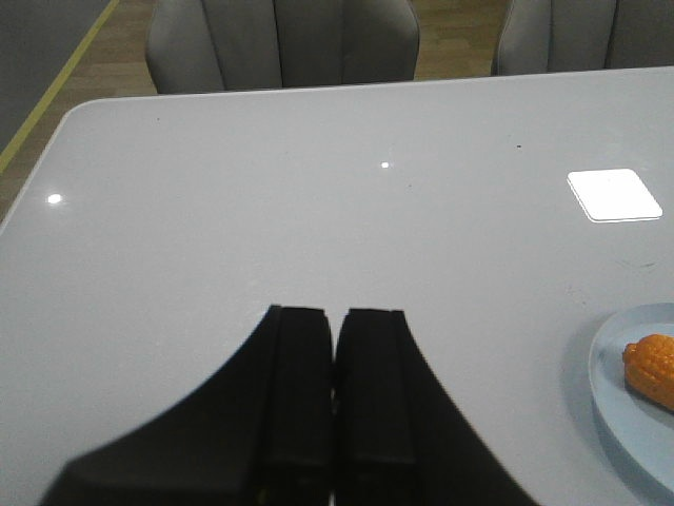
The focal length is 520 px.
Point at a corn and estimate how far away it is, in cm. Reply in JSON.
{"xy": [649, 358], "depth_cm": 40.0}
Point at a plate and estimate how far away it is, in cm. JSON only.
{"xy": [642, 426], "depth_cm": 40.1}
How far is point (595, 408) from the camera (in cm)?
40.9
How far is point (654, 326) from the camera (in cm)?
46.7
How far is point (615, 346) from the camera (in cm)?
45.5
